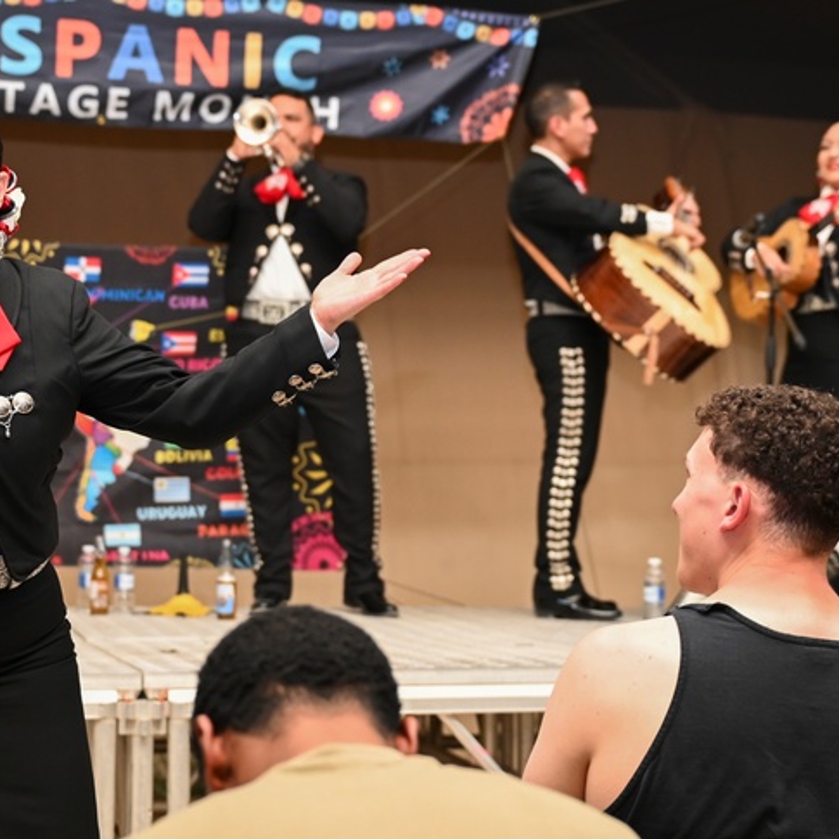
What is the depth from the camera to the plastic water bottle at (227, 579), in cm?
684.8
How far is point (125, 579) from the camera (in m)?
7.37
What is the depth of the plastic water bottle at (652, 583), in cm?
712.9
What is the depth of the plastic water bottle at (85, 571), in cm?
735.2
